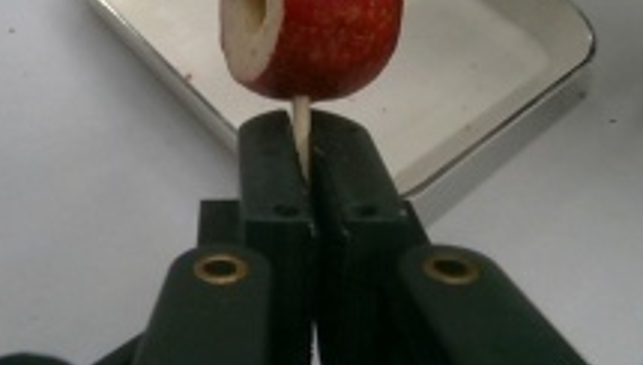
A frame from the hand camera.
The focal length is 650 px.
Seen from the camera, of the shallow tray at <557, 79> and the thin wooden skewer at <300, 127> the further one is the shallow tray.
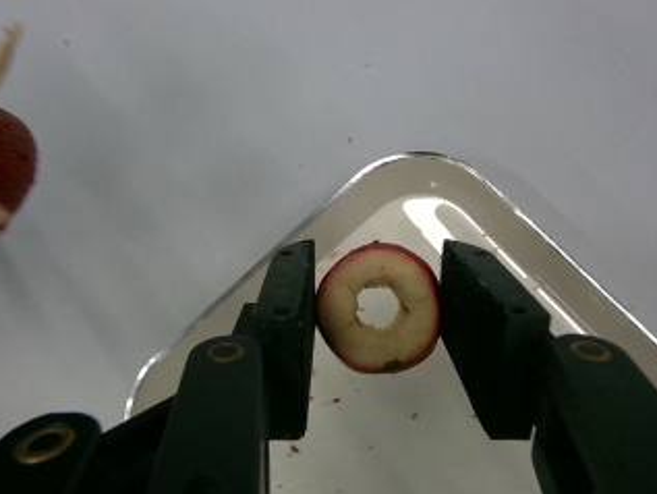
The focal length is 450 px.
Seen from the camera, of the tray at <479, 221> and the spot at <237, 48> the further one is the spot at <237, 48>.
